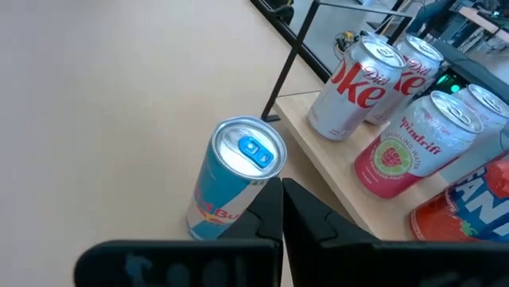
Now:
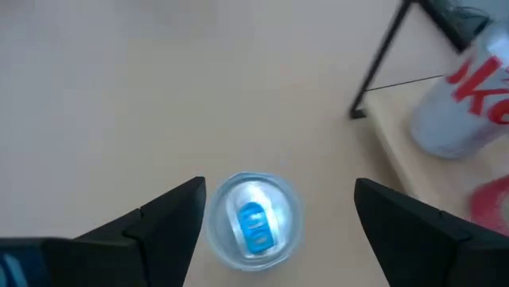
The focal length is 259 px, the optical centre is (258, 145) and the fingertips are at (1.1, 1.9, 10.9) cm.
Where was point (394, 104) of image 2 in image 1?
[296, 106]
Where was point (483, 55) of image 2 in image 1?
[351, 61]
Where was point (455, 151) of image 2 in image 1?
[341, 132]
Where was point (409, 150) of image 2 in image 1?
[314, 139]
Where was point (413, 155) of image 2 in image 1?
[317, 142]
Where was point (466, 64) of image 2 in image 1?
[342, 68]
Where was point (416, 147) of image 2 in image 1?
[317, 135]
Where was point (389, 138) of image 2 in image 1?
[299, 131]
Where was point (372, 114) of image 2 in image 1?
[284, 114]
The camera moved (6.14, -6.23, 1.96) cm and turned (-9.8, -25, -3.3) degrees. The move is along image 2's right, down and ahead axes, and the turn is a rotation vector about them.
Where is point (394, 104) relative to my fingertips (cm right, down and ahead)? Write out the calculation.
Same point in image 1: (296, 106)
Lens distortion: small
Corrected for the turn = (296, 106) rotated by (9.8, 25, 3.3) degrees = (439, 53)
Disparity in y = 53 - 104 = -51 px
Pixels from centre = 53 - 145 = -92 px
Depth = (focal length * move down - pixels from centre * move ahead) / disparity = (259 * (-6.23) - (-92) * 1.96) / (-51) = (-1613.57 - (-180.32)) / (-51) = -1433.25 / (-51) = 28.1 cm
Right of the camera = (x - centre x) * depth / focal length = (394 - 258) * 28.1 / 259 = 14.8 cm
Down from the camera = (y - centre y) * depth / focal length = (104 - 145) * 28.1 / 259 = -4.4 cm
From the fingertips = (right, down, depth) - fingertips = (14.8, -4.4, 28.1) - (1.1, 1.9, 10.9) = (13.7, -6.3, 17.2) cm
Would closing now pinch that exact spot? no
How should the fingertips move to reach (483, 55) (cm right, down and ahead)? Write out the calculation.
Same point in image 1: (351, 61)
Lens distortion: small
Corrected for the turn = (351, 61) rotated by (9.8, 25, 3.3) degrees = (544, -21)
Disparity in y = -21 - 55 = -76 px
Pixels from centre = -21 - 145 = -166 px
Depth = (focal length * move down - pixels from centre * move ahead) / disparity = (259 * (-6.23) - (-166) * 1.96) / (-76) = (-1613.57 - (-325.36)) / (-76) = -1288.21 / (-76) = 17.0 cm
Right of the camera ~ 15.0 cm
Down from the camera ~ -6.0 cm
From the fingertips = (right, down, depth) - fingertips = (15.0, -6.0, 17.0) - (1.1, 1.9, 10.9) = (13.9, -7.9, 6.1) cm
Would closing now pinch that exact spot? no
